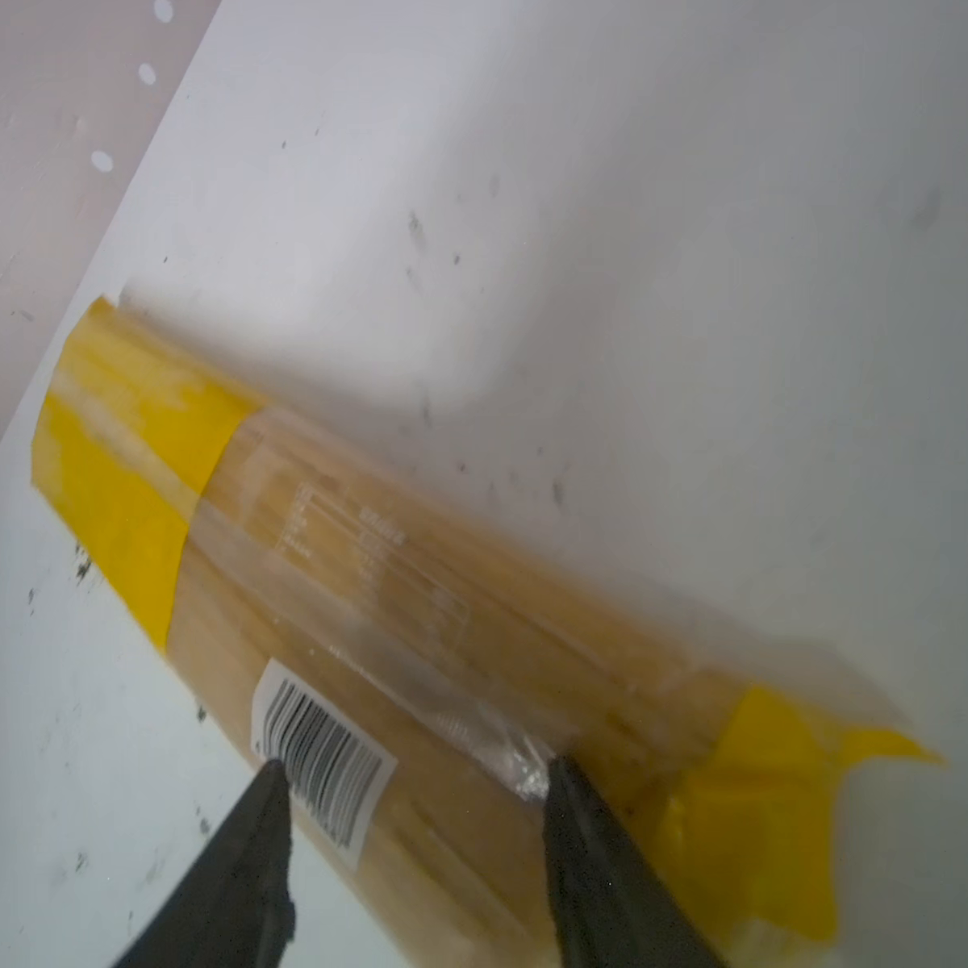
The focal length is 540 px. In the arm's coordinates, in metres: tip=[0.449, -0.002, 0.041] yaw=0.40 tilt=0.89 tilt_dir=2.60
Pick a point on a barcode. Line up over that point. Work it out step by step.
Barcode: pixel (340, 768)
Going straight down, the gripper lands at: (438, 775)
Offset right in the picture ≈ -0.021 m
Offset up in the picture ≈ -0.002 m
Picture right, in the arm's axes = (cos(yaw), sin(yaw)) = (cos(0.40), sin(0.40)) = (0.921, 0.389)
Picture up, in the arm's axes = (-sin(yaw), cos(yaw)) = (-0.389, 0.921)
Move = offset right · picture right + offset up · picture up = -0.021 · (0.921, 0.389) + (-0.002) · (-0.389, 0.921) = (-0.019, -0.010) m
New position = tip + move = (0.449, -0.002) + (-0.019, -0.010) = (0.430, -0.012) m
Distance to move = √((-0.019)² + (-0.010)²) = 0.021 m
Lined up already (within 0.02 m)? 0.021 ≥ 0.02, so no
